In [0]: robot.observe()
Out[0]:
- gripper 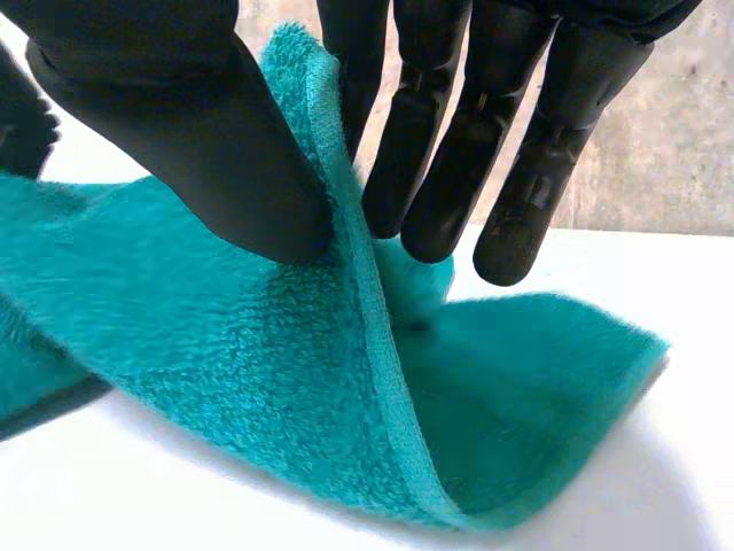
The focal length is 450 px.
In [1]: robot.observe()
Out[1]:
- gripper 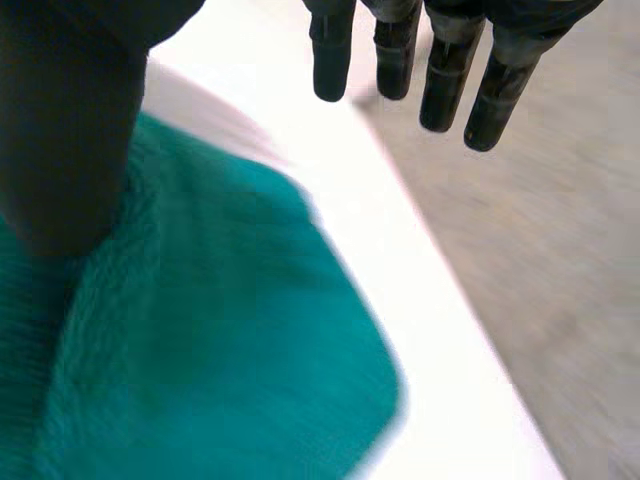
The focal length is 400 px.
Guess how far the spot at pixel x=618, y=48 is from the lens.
58.8cm
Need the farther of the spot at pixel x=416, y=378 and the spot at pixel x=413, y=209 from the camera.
The spot at pixel x=413, y=209
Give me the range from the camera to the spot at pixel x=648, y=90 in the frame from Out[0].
42.7cm
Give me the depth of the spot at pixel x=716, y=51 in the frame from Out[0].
39.1cm
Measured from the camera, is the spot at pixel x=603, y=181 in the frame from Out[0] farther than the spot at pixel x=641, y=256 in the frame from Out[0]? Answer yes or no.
Yes
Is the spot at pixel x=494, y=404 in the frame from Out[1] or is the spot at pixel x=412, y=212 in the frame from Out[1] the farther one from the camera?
The spot at pixel x=412, y=212 in the frame from Out[1]
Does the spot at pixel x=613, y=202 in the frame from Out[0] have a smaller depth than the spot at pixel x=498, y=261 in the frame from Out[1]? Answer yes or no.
Yes
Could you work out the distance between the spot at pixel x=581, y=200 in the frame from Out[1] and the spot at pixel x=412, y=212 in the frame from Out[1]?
25.8cm
